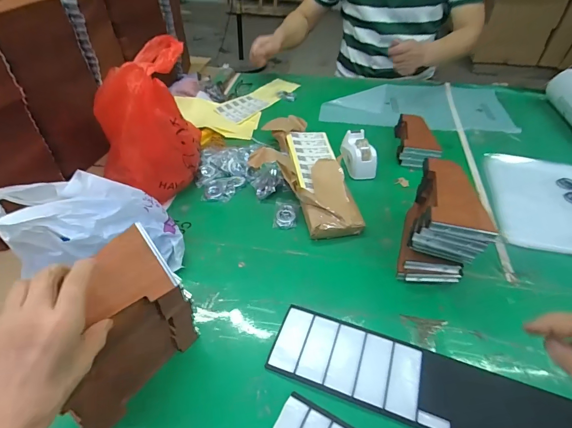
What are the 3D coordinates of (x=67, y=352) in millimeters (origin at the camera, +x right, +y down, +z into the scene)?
(-158, 101, 248)

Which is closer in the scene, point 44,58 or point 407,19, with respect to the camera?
point 44,58

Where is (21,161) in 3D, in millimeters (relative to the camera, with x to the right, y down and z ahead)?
(-441, -88, 570)

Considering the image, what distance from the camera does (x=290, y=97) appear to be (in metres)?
0.986

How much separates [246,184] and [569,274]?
0.579 meters

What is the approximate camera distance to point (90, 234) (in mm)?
421

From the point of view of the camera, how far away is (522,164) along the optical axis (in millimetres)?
726

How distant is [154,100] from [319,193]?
1.033ft

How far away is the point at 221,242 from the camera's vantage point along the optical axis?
23.35 inches

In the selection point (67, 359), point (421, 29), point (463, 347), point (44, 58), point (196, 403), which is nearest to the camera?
point (67, 359)

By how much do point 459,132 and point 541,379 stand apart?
2.050 ft

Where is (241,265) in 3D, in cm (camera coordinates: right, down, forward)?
(-7.2, 8.4, 55.9)

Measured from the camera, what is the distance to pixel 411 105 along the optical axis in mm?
989

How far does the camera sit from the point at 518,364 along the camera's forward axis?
1.474 ft

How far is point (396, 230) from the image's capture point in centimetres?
60.5

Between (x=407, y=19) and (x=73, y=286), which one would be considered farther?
(x=407, y=19)

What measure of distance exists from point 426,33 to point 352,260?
0.877m

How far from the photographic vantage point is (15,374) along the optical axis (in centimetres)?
22.5

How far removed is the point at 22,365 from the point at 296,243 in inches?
16.49

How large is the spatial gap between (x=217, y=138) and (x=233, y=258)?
376 millimetres

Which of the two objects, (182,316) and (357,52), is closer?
(182,316)

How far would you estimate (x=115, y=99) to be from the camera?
0.615 m

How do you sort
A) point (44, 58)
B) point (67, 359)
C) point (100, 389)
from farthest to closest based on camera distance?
point (44, 58)
point (100, 389)
point (67, 359)
